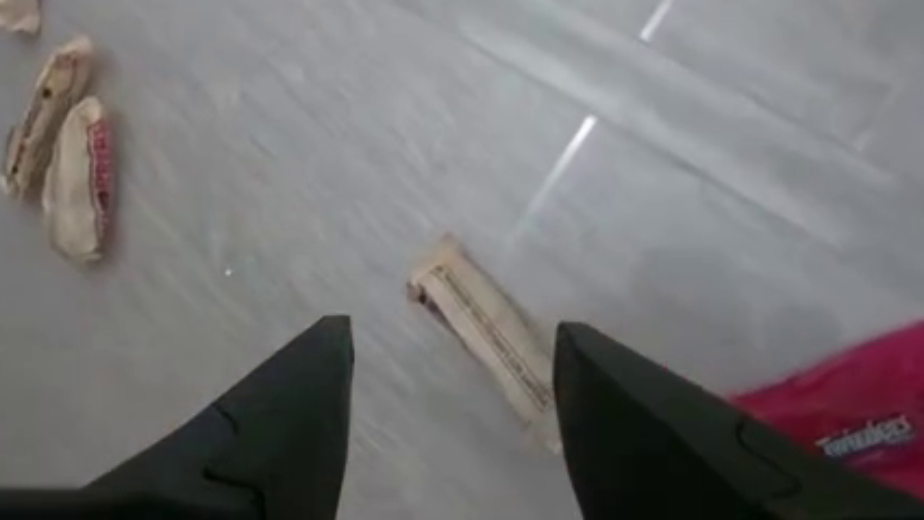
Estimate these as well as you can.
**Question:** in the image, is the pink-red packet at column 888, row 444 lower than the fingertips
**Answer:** Yes.

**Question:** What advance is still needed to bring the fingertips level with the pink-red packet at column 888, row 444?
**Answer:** Something like 7.7 cm.

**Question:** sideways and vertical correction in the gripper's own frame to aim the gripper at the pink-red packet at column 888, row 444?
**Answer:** The gripper should go 13.8 cm to the right and 8.0 cm down.

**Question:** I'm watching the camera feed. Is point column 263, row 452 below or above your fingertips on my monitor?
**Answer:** Point column 263, row 452 appears below the fingertips in the photo.

